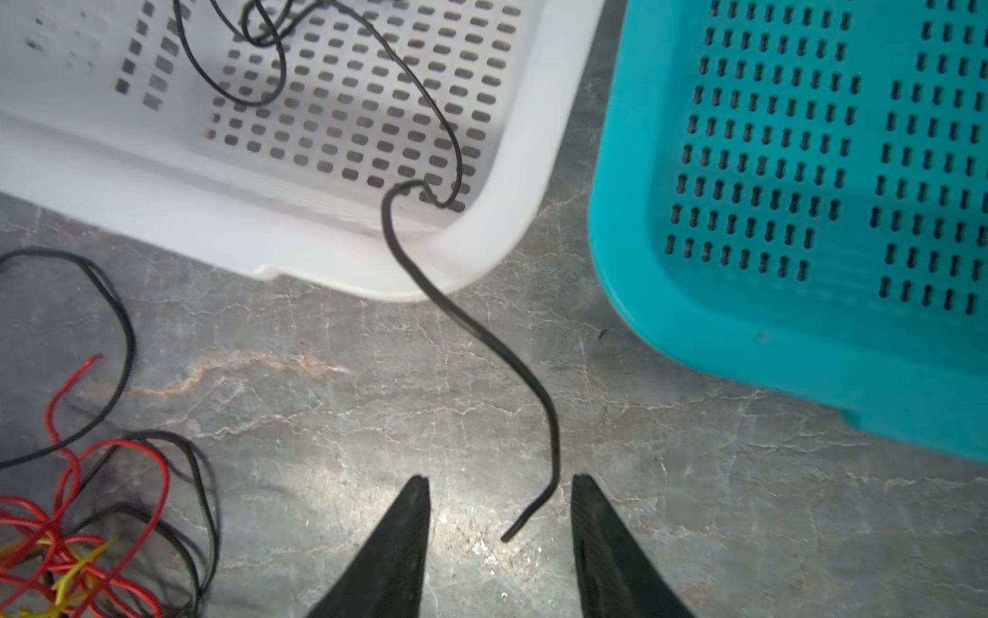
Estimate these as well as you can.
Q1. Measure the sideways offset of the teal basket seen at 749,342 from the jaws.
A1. 0.056 m to the right

